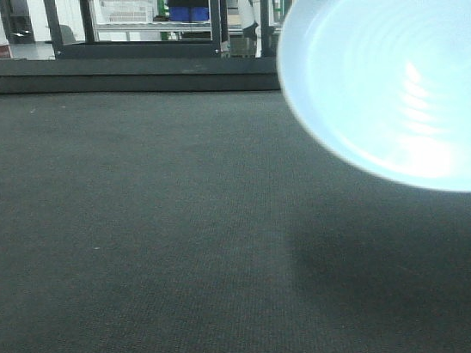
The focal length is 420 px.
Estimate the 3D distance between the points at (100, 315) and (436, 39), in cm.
28.6
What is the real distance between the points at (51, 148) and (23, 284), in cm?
39.6
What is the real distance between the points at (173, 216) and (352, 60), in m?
0.238
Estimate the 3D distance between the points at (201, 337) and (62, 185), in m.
0.342
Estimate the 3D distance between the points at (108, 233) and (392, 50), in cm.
28.8
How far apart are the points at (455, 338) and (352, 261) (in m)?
0.102
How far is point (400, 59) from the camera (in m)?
0.272
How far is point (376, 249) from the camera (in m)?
0.355
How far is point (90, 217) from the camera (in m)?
0.428
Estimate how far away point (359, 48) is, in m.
0.287
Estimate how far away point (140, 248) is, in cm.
36.9
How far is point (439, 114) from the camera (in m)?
0.245
